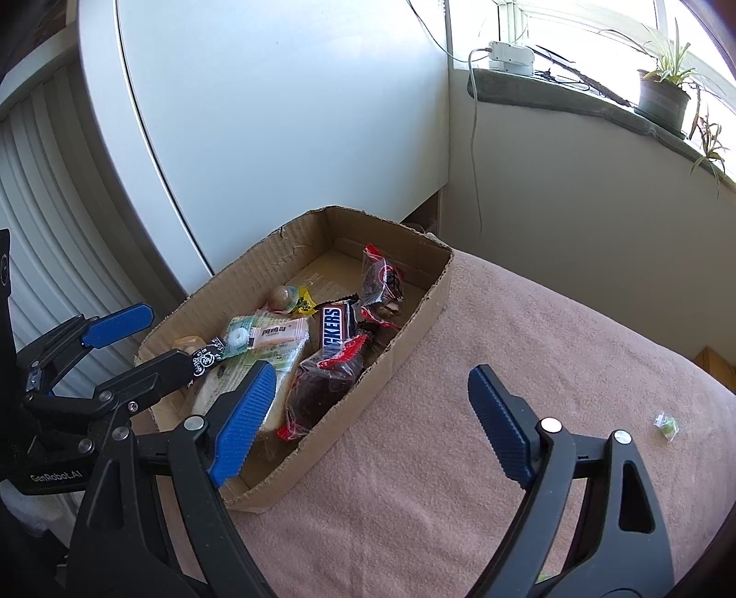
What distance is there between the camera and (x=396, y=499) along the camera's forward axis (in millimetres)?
152

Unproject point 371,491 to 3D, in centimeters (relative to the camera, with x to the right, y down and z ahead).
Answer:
(0.2, 13.7, 15.7)

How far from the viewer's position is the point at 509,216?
0.623 meters

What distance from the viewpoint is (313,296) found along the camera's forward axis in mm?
284

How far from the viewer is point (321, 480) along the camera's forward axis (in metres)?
0.165

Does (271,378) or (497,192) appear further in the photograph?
(497,192)

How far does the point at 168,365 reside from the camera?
100 millimetres

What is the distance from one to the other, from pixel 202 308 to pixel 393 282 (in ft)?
0.582

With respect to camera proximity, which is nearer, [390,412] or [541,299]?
[390,412]

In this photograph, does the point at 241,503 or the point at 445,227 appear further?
the point at 445,227

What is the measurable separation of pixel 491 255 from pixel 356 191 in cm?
46.1

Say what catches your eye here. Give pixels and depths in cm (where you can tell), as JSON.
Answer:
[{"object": "white charger", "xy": [511, 55]}, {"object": "small green candy", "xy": [666, 426]}, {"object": "white cabinet", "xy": [276, 115], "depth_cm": 27.2}, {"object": "shallow cardboard box", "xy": [414, 322], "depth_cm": 18.9}]

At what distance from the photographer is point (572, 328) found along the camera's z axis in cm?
22.4

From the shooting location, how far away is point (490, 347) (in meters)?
0.227

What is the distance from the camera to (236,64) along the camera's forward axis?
0.199 meters

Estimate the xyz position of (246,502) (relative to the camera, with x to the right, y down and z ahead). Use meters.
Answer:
(-0.069, 0.120, 0.114)

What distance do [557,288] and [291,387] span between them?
0.716 meters

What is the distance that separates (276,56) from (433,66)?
0.383 m
